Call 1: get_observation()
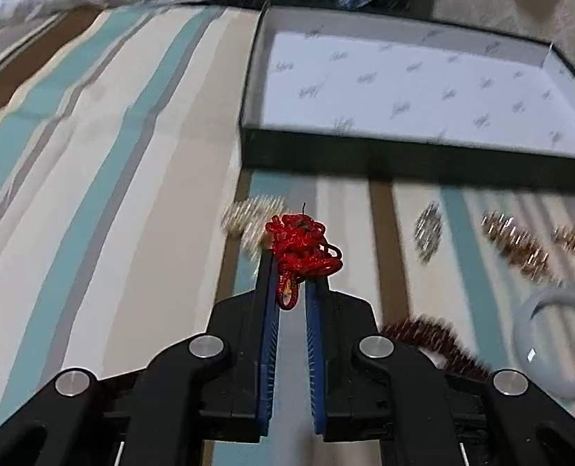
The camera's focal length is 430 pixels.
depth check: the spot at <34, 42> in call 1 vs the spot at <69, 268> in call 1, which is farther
spot at <34, 42> in call 1
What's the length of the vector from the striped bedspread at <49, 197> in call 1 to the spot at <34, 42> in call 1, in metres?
0.269
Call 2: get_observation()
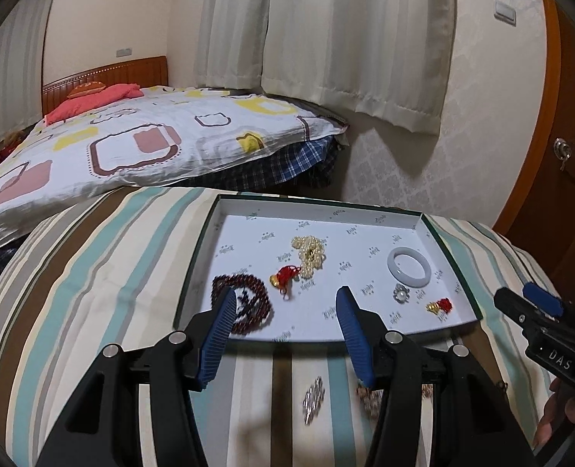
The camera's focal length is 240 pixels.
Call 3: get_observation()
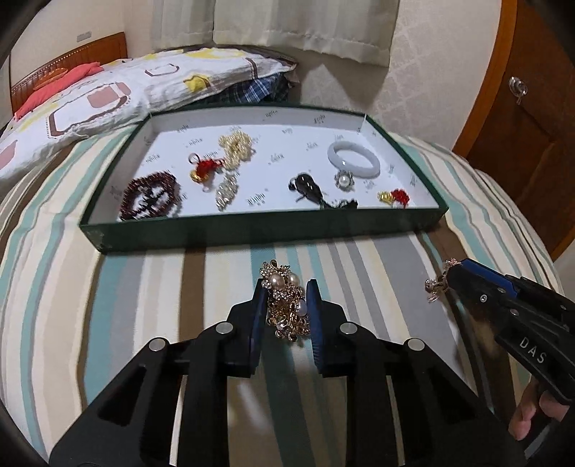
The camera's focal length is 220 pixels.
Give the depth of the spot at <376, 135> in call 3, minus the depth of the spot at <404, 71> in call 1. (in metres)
-0.085
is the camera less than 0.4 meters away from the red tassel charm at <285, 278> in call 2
yes
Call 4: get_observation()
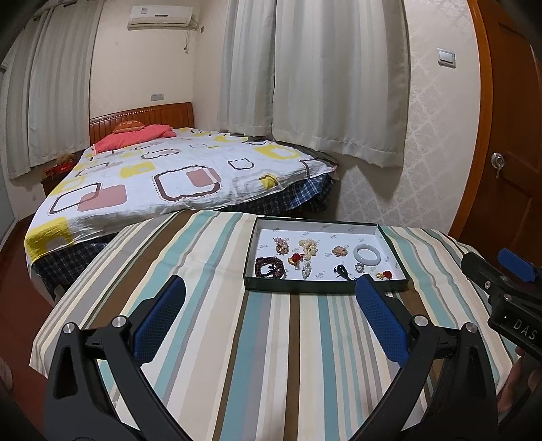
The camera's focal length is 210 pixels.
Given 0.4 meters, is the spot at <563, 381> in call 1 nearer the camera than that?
yes
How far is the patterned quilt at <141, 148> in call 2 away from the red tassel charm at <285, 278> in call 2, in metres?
0.530
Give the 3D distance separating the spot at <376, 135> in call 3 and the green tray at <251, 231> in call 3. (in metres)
0.251
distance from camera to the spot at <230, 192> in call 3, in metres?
0.194
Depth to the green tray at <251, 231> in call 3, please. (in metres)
0.153
